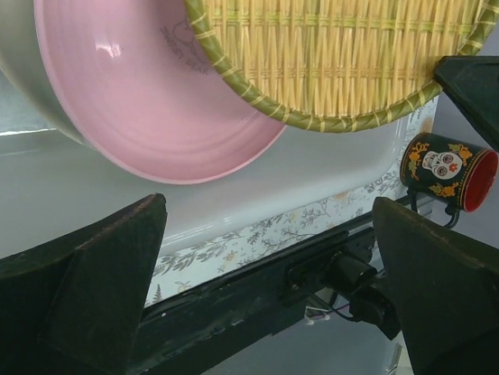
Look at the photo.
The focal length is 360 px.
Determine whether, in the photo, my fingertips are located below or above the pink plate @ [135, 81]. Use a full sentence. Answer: In the photo, the fingertips are below the pink plate @ [135, 81].
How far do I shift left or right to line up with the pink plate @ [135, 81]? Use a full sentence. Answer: Laterally, the pink plate @ [135, 81] lies away from the gripper tips by 77 millimeters to the left.
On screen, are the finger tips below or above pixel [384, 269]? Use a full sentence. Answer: In the image, the finger tips are above pixel [384, 269].
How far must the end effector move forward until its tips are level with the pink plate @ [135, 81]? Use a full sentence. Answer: The remaining forward travel before the fingers are even with the pink plate @ [135, 81] is 82 millimeters.
